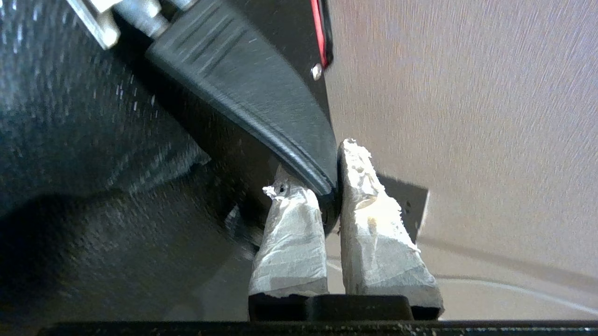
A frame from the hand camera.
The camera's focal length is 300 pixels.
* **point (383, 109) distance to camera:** 368 millimetres
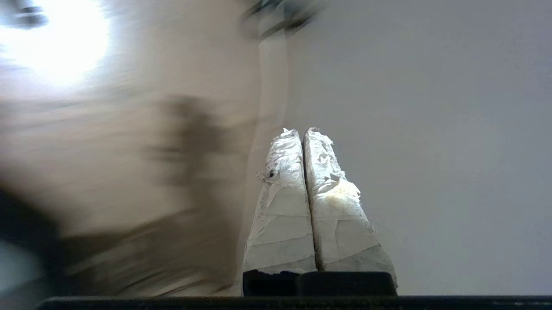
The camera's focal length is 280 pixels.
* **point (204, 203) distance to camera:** 747 millimetres
